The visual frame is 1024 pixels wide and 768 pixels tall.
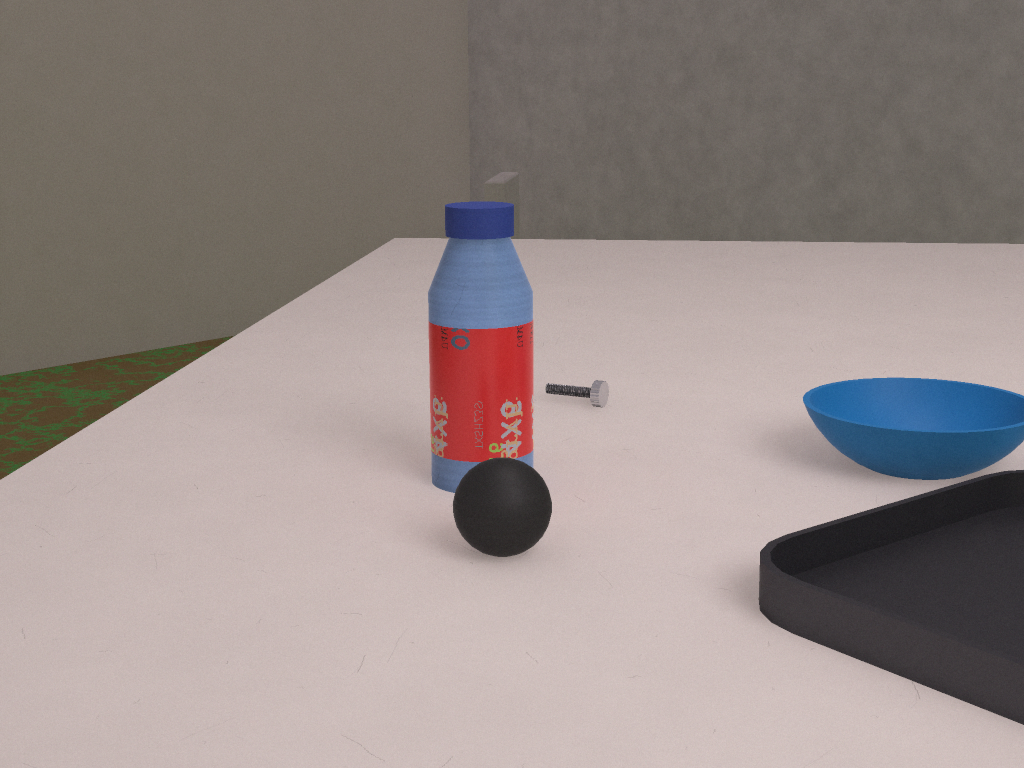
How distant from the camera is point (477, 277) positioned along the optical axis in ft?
2.082

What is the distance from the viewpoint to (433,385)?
0.655 metres

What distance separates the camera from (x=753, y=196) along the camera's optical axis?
4066mm

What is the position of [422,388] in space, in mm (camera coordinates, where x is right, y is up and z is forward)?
(-51, -3, 854)

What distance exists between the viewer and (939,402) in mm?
728

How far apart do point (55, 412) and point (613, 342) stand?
8.684ft

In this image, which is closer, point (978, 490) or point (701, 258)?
point (978, 490)

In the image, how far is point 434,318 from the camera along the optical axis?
2.120ft

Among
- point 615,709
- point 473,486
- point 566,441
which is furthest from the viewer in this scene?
point 566,441

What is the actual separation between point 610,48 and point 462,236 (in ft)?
12.523

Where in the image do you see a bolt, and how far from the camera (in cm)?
(594, 393), 80.0 cm

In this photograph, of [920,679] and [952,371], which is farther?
[952,371]

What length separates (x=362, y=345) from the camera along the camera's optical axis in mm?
977

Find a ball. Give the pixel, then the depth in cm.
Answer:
[502, 507], 55.4 cm

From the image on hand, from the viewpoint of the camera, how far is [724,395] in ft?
2.729

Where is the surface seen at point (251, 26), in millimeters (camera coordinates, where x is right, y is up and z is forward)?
(-723, 992, 4146)

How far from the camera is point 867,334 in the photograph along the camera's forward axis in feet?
3.283

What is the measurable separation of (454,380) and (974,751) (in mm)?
294

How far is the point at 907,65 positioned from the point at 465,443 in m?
3.293
